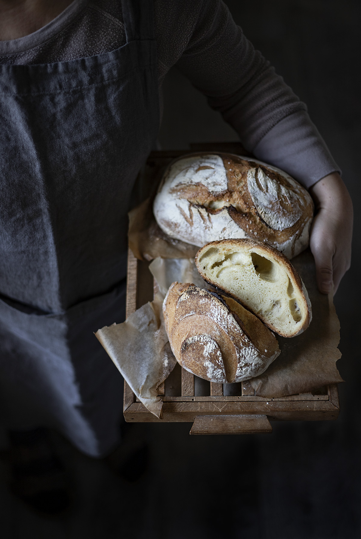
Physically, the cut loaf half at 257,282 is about 178 millimeters in length.
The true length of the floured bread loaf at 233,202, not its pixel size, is 239 millimeters.
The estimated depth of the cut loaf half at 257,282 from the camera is 735 millimeters.
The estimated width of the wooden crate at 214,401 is 307 millimeters.
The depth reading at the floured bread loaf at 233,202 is 800 millimeters.
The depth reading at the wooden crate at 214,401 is 738 millimeters.
